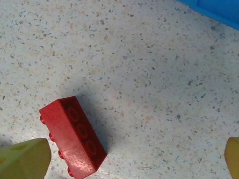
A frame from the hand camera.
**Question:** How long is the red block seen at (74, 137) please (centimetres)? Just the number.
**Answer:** 6.3

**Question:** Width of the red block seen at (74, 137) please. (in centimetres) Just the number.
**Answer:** 3.4

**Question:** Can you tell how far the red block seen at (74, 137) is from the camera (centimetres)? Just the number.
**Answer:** 14.1

